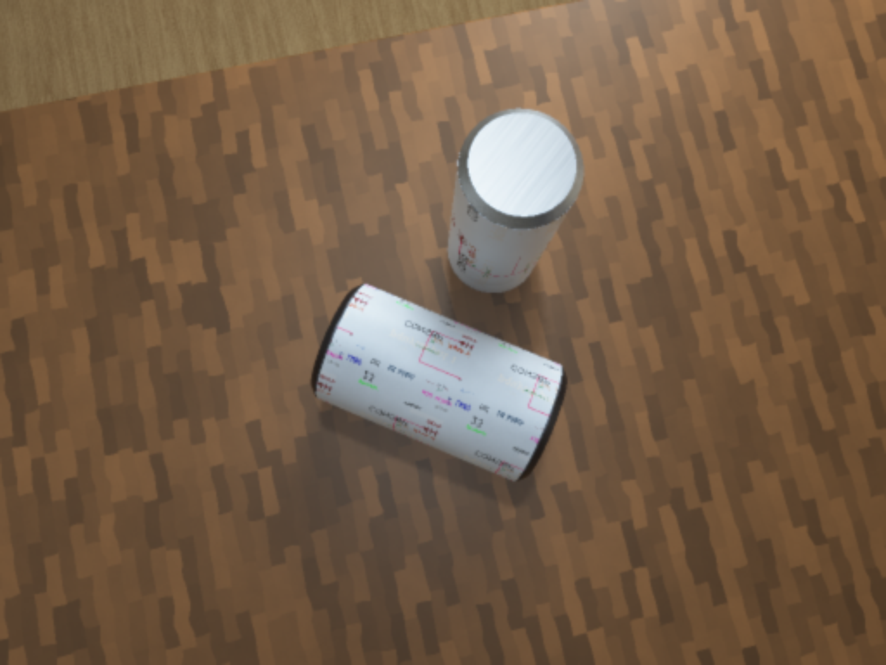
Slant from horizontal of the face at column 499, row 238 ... 90 deg
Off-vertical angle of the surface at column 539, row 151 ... 90 deg
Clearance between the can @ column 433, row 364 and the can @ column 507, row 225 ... 28mm
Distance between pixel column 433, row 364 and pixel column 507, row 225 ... 87mm
